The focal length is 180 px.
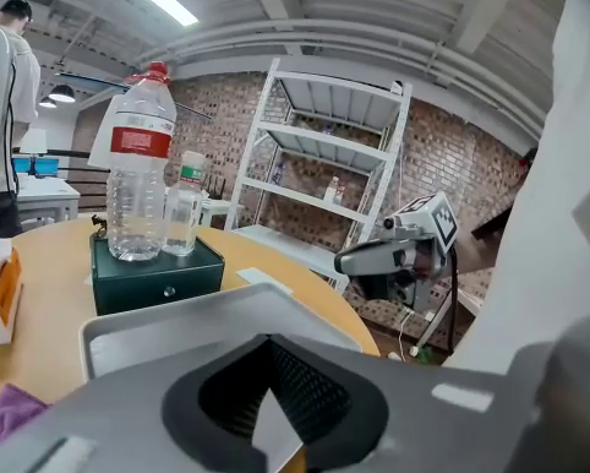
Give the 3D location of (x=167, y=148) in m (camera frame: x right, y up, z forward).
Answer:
(-0.197, 0.143, 0.234)

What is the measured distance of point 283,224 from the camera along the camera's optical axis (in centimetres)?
189.9

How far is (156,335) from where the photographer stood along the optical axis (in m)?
0.195

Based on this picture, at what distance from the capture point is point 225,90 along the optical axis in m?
1.878

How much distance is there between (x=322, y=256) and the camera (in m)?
1.511

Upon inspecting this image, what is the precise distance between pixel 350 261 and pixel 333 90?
1.388 meters

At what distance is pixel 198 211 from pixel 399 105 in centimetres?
135.6

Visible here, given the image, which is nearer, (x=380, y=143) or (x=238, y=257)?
(x=238, y=257)

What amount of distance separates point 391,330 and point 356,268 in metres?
2.005

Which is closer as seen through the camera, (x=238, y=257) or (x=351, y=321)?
(x=351, y=321)

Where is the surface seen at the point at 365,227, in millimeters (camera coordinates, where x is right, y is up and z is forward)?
(439, 58, 1143)

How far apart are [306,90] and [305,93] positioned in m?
0.064

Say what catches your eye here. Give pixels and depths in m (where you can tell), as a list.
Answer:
- cloth (12, 408)
- tray (163, 333): 0.203 m

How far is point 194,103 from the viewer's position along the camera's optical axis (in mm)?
2005

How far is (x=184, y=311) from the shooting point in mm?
258

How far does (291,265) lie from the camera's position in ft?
2.305

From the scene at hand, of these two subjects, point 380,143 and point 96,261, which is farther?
point 380,143

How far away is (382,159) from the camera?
102.5 centimetres
